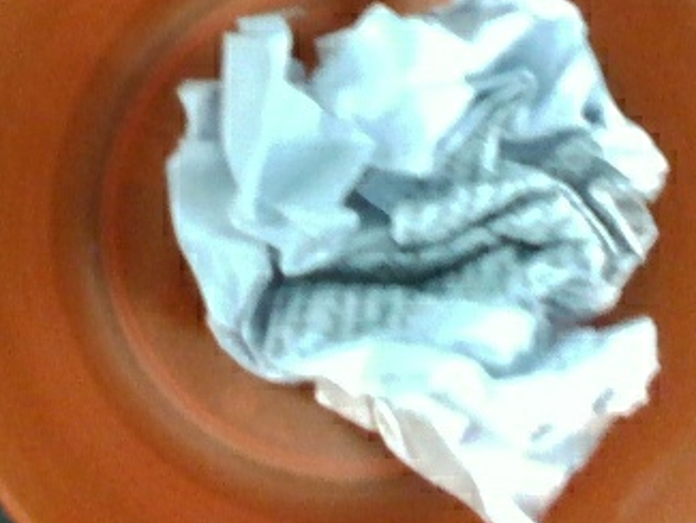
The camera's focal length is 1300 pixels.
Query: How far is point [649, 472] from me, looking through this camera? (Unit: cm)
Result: 18.2 centimeters
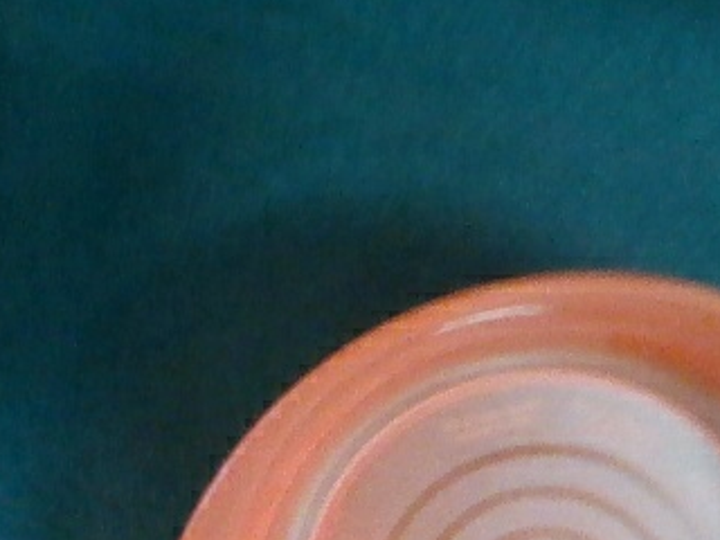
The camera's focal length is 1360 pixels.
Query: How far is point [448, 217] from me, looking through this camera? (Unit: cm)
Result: 22.7 centimeters
